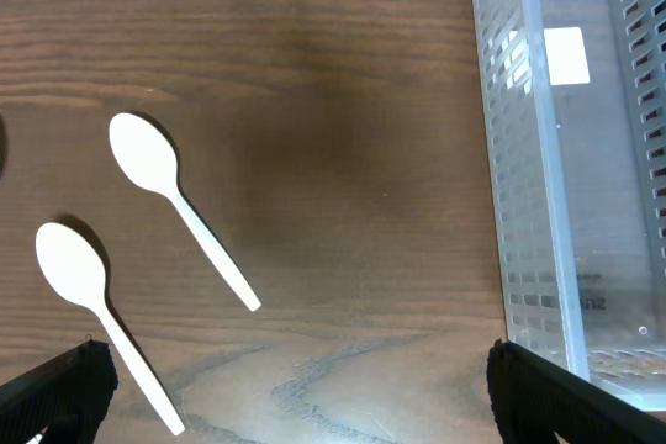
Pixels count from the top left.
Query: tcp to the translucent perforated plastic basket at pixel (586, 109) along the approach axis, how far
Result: about 22.8 cm
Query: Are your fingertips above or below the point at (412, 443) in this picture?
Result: above
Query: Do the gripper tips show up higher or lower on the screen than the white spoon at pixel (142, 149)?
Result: lower
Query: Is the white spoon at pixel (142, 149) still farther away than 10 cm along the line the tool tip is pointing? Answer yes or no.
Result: yes
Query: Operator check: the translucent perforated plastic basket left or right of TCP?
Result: right
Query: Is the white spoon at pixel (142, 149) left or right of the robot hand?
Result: left
